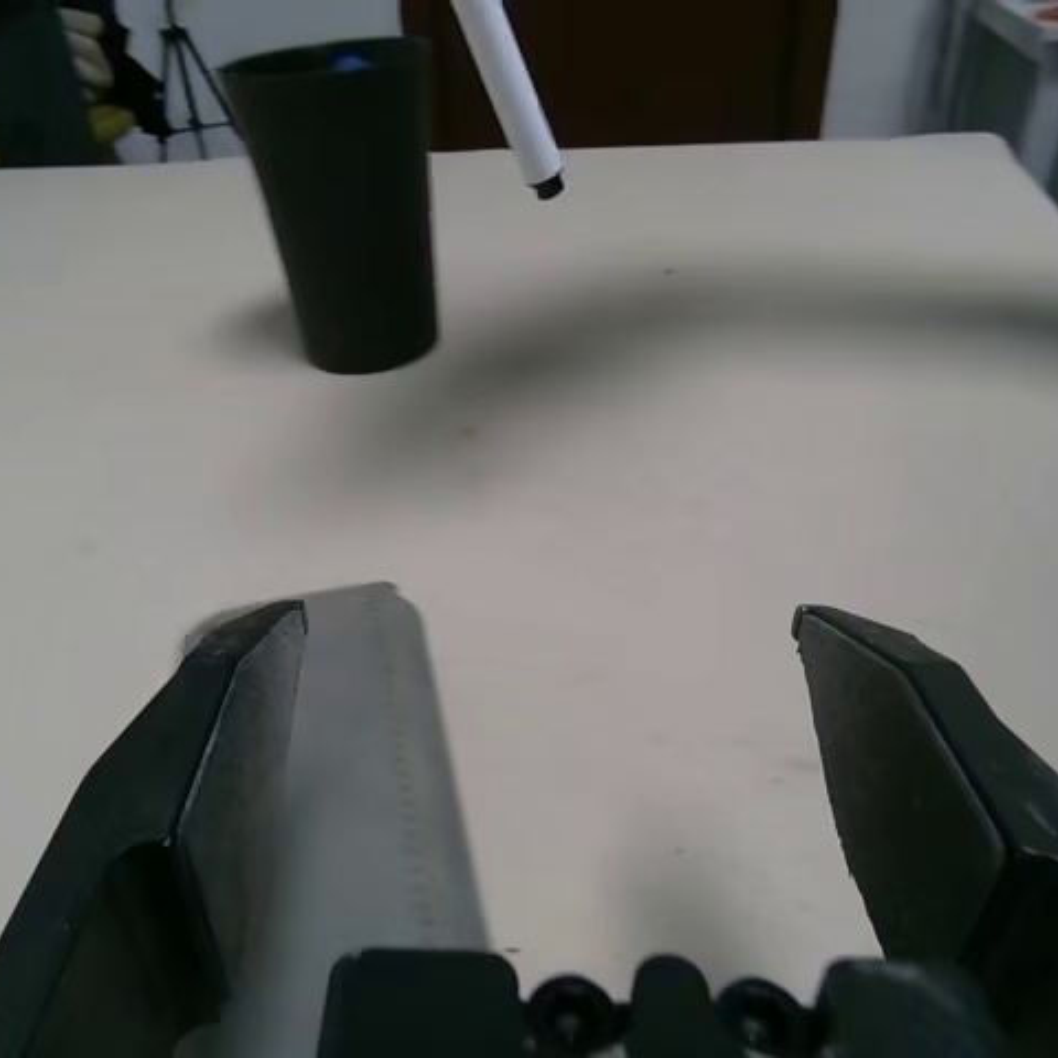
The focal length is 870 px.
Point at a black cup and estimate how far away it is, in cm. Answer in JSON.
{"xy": [347, 210], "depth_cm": 31.3}
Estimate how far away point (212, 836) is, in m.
0.082
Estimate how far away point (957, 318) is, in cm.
34.4
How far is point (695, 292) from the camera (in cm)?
39.3
